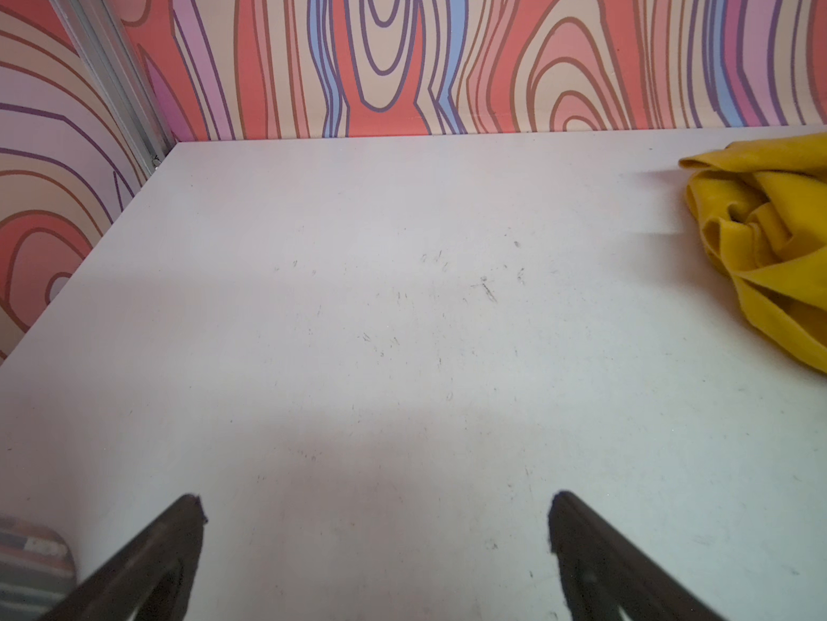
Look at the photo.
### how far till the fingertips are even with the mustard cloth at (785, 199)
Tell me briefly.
About 0.141 meters, forward only.

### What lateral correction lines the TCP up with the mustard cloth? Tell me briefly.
Best guess: 0.233 meters to the right.

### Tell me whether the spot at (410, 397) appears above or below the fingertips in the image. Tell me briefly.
The spot at (410, 397) appears above the fingertips in the image.

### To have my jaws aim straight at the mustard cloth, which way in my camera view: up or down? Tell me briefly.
Up, in the image.

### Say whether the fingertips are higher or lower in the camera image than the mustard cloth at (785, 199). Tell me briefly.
The fingertips are lower in the camera image.

